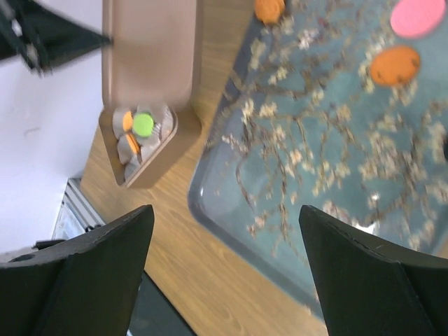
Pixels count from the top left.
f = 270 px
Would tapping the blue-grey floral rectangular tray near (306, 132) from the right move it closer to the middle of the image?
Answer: Yes.
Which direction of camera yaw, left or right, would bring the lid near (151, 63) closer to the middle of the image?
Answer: Left.
